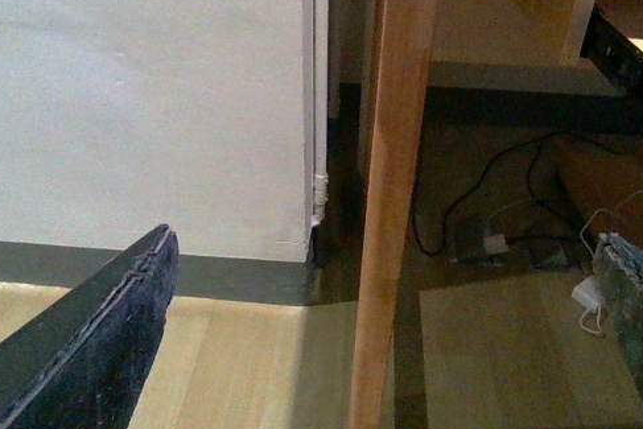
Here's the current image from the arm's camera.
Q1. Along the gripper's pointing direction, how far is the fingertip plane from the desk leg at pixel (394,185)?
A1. Roughly 30.1 cm.

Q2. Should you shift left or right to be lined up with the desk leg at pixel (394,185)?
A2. Right for the desk leg at pixel (394,185).

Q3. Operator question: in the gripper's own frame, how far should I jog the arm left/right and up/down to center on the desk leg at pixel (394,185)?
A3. The gripper should go 4.0 cm right and 19.6 cm down.

